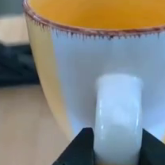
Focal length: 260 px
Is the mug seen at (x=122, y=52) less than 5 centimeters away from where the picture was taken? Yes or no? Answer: no
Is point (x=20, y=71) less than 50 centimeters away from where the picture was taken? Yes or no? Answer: yes
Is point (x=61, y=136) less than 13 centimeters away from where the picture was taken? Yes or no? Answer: no
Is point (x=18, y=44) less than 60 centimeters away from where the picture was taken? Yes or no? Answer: yes
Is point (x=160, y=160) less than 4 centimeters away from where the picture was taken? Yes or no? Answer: no
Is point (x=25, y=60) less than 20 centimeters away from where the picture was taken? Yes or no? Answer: no
